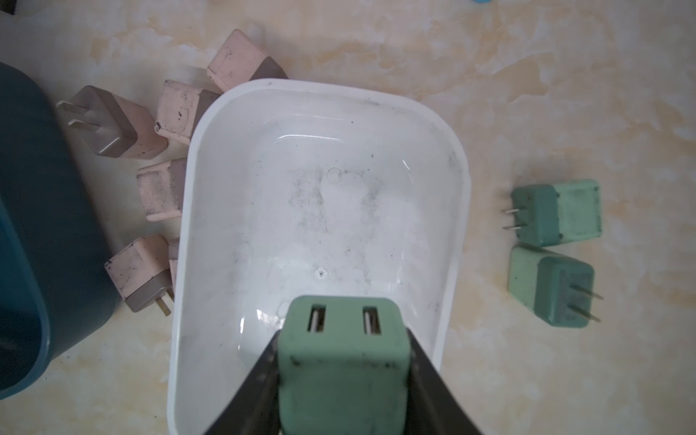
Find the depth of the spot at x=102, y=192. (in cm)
21.7 centimeters.
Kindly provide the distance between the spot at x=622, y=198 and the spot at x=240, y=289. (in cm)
32.5 centimeters.
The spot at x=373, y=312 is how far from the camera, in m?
0.087 meters.
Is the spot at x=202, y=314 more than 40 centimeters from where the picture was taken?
No.
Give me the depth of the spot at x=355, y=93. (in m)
0.135 meters.
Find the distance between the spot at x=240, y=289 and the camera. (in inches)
8.5 inches.
